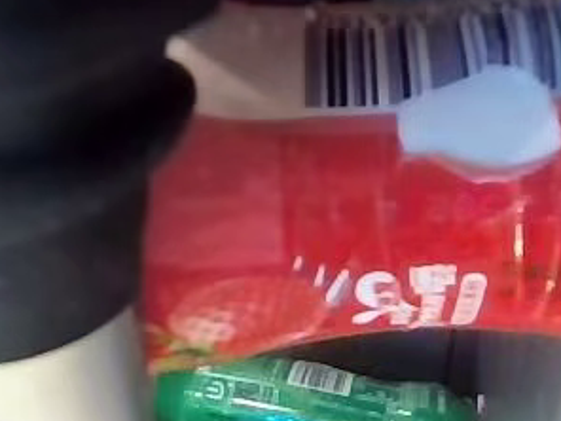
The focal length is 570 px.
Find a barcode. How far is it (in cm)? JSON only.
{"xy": [315, 376], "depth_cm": 30.3}
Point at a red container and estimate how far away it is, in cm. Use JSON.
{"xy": [302, 228], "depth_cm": 7.7}
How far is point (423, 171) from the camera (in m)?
0.075
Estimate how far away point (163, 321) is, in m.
0.082
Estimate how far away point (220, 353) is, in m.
0.086
